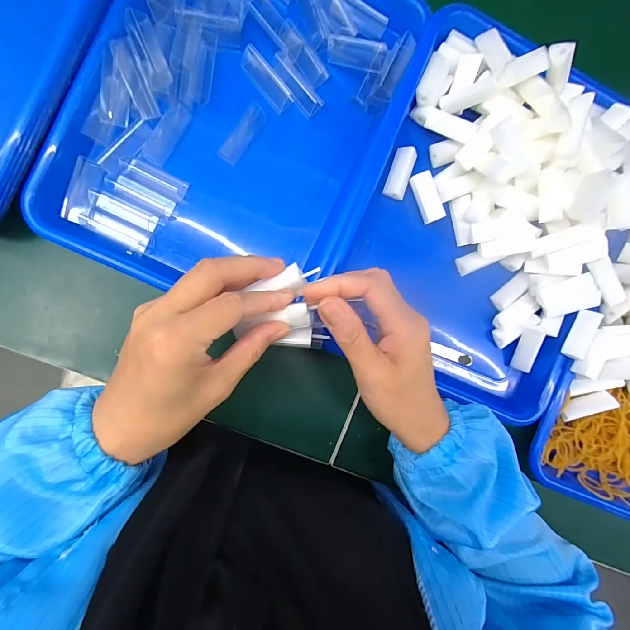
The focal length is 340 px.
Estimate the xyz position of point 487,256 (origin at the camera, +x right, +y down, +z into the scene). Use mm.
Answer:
(164, -55, 321)

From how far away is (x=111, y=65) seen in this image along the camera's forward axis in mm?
275

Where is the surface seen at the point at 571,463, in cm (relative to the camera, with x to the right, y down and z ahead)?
(26.3, 15.2, 34.6)

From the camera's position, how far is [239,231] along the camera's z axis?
32.0 cm

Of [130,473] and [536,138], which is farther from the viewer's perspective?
[536,138]

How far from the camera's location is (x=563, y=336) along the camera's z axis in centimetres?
32.6

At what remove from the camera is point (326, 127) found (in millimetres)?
321

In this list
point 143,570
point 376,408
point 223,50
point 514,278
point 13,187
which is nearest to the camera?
point 143,570

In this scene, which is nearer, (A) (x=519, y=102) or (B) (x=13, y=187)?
(B) (x=13, y=187)

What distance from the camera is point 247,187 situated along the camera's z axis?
31.9 cm

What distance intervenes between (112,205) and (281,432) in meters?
0.256

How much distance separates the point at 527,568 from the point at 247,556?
8.53 inches

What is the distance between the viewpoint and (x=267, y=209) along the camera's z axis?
0.324 metres

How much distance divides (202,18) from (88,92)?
0.373 feet

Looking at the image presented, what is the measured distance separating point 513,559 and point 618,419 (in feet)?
0.649

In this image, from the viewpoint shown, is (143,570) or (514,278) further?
(514,278)

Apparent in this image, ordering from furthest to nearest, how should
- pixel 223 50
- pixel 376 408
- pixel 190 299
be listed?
pixel 223 50 → pixel 376 408 → pixel 190 299

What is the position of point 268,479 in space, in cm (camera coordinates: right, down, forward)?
(-3.1, 11.1, 22.9)

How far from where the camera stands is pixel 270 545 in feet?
0.607

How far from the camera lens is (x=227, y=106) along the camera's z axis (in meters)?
0.305

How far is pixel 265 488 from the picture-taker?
0.721 ft

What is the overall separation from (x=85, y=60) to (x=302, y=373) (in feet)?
1.038

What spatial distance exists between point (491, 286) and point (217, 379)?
0.279 m
